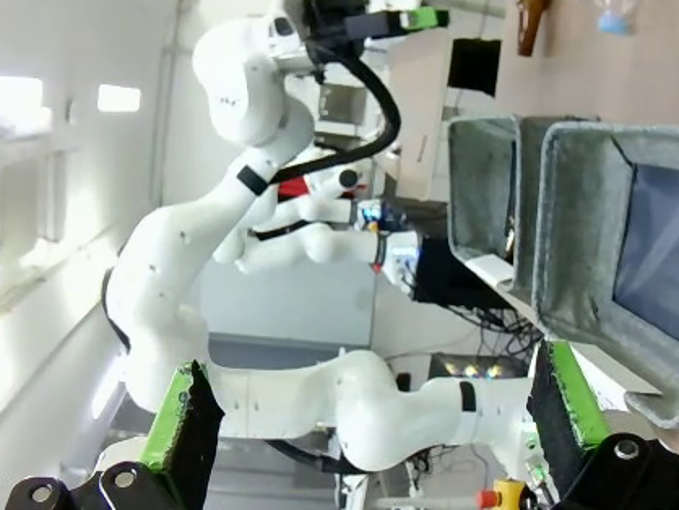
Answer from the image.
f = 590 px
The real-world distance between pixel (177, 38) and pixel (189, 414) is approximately 18.1 feet.
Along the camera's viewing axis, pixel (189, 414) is 0.4 feet out.
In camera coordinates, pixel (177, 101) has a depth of 16.9 feet.
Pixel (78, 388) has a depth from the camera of 12.5 feet.
